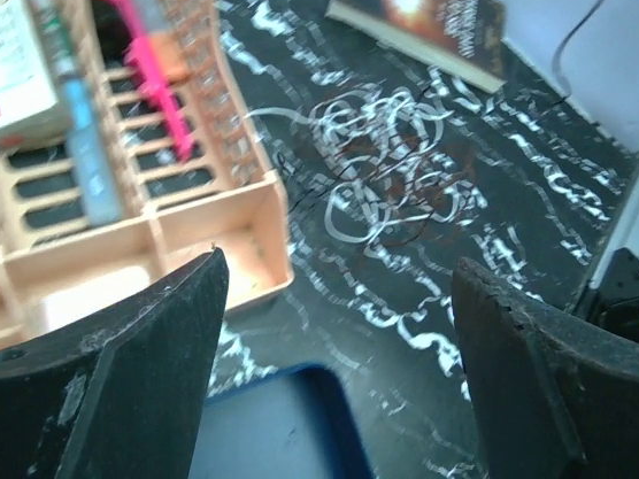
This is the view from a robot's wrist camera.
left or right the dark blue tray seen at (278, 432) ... Left
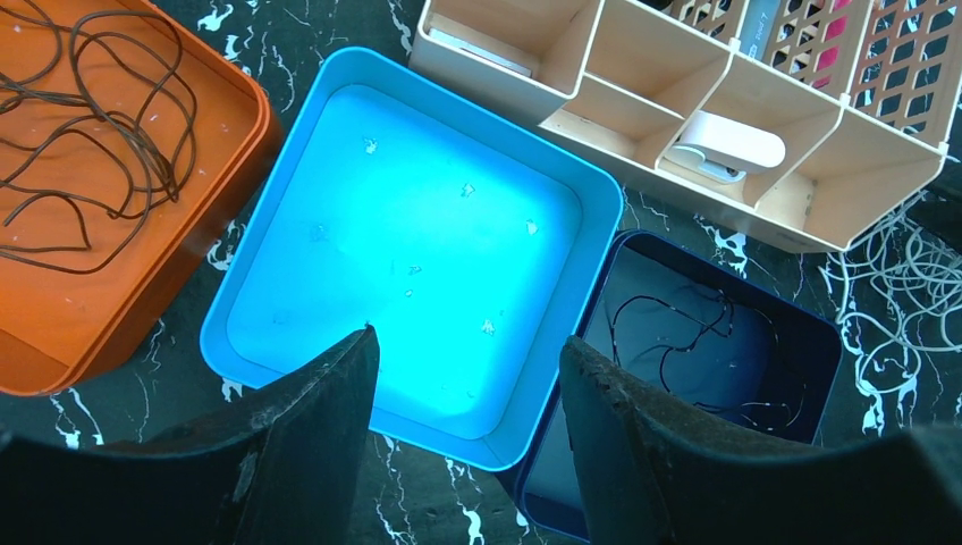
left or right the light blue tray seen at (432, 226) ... Left
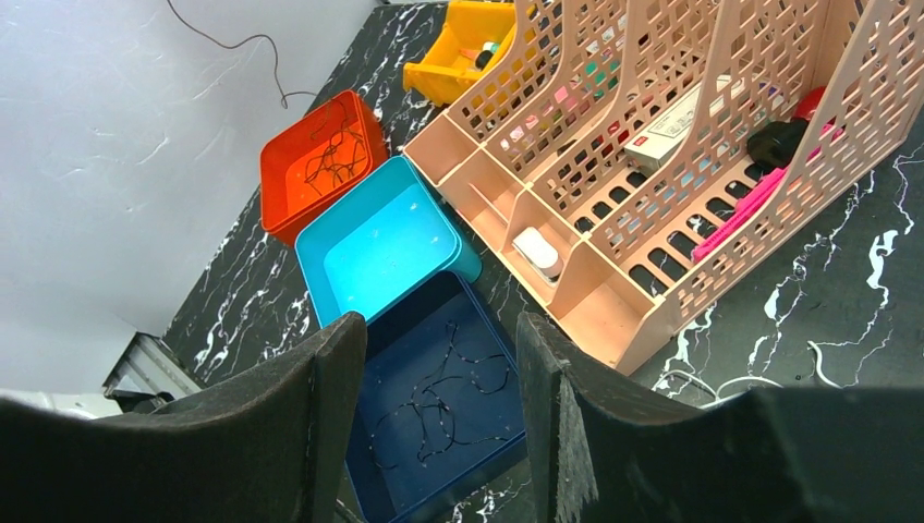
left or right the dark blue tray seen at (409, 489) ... Left
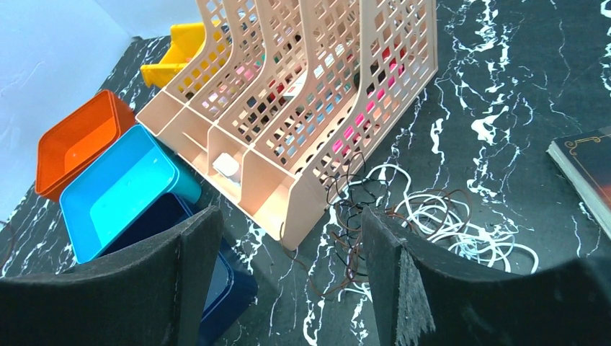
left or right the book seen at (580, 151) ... Right
